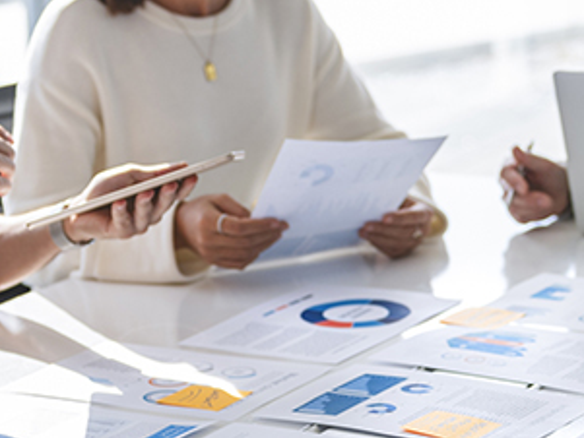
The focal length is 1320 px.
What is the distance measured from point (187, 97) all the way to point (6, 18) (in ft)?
8.76

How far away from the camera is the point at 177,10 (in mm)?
2573

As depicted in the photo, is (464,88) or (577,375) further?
(464,88)

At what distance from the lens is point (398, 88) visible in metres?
5.68

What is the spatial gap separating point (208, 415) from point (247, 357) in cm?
25

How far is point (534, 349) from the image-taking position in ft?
6.05

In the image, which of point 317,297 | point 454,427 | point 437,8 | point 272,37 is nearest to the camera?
point 454,427

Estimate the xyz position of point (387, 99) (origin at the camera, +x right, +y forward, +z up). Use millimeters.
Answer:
(404, 5710, 510)

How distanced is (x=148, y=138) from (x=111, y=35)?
8.0 inches

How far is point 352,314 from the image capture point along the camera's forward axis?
80.4 inches

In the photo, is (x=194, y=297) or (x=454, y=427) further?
(x=194, y=297)

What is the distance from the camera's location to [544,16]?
5.04 m

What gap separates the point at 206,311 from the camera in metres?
2.10

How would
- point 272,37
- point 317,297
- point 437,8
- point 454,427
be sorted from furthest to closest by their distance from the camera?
1. point 437,8
2. point 272,37
3. point 317,297
4. point 454,427

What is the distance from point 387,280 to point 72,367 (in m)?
0.64

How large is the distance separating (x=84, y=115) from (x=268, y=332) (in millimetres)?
655

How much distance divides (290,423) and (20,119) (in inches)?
40.4

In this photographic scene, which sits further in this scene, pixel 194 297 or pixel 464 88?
pixel 464 88

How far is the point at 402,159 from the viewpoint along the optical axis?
2287 mm

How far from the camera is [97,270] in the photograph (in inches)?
90.4

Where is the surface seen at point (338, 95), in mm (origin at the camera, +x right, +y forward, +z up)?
(94, 2717, 251)

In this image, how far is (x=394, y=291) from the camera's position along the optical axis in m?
2.17

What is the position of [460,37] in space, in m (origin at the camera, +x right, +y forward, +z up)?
(0.66, 5.27, 0.71)
